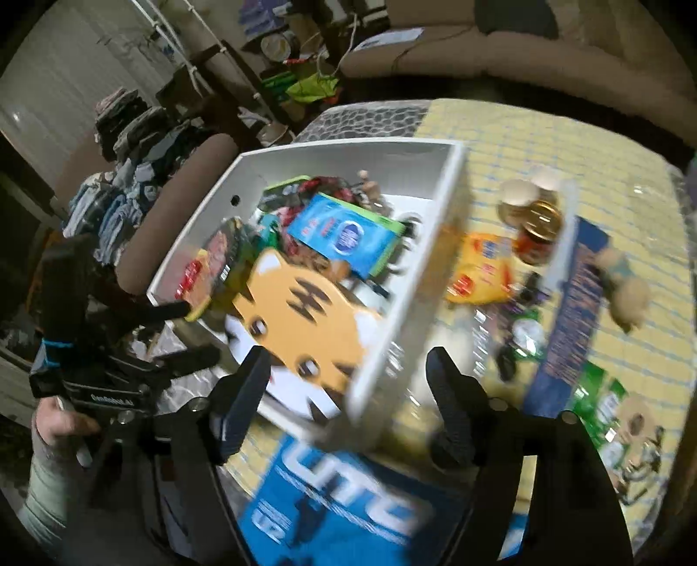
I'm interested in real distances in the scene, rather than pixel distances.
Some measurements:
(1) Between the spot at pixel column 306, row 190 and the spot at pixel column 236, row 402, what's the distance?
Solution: 324 millimetres.
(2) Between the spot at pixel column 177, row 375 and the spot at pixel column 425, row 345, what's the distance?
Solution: 225 millimetres.
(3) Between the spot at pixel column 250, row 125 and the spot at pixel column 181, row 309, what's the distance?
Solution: 1303 millimetres.
